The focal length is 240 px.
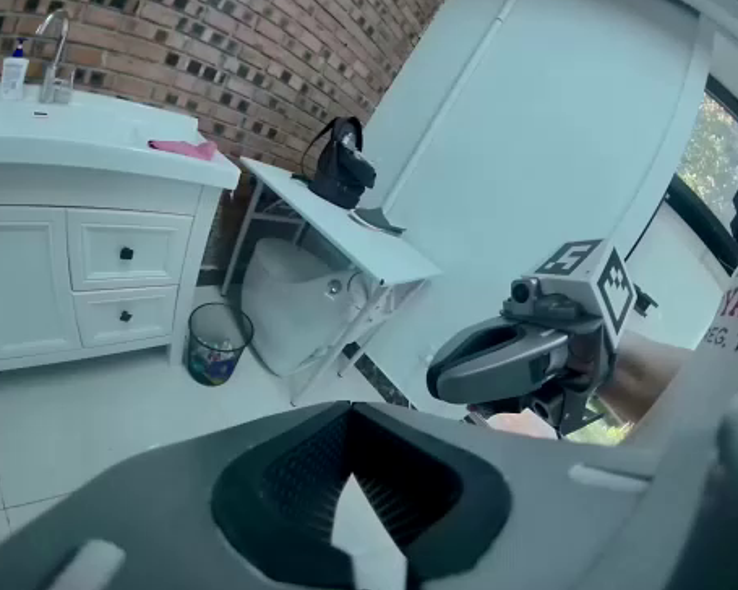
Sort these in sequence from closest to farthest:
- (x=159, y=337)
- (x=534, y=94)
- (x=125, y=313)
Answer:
(x=125, y=313)
(x=159, y=337)
(x=534, y=94)

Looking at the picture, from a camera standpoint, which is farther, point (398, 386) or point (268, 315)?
point (398, 386)

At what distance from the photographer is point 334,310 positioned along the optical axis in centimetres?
83.1

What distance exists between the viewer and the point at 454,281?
110.2 centimetres

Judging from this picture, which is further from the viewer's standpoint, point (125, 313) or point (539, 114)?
point (539, 114)

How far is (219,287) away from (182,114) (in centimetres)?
91.2

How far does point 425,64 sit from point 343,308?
1.341 meters

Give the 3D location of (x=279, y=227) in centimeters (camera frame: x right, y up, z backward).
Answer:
(-49.2, 37.4, -126.9)

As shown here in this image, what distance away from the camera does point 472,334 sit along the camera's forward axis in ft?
0.594

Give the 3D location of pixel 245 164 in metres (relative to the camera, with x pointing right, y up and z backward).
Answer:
(-0.479, 0.516, -0.817)

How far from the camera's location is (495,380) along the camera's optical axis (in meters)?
0.140

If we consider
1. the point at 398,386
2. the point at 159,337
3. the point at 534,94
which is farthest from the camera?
the point at 398,386

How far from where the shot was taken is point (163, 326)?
0.653 meters

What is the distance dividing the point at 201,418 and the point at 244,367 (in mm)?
311

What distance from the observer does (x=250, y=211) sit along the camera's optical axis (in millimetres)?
1004

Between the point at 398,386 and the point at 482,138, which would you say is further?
the point at 398,386

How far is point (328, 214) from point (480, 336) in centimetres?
74.6

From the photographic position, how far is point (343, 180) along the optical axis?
0.924 m

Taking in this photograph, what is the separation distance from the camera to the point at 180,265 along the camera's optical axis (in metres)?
0.572

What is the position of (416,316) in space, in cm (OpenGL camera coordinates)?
(23.4, -10.9, -121.3)

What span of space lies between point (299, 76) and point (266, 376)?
134.2 cm

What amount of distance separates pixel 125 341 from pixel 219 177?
61.3 centimetres

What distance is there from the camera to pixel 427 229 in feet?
3.710
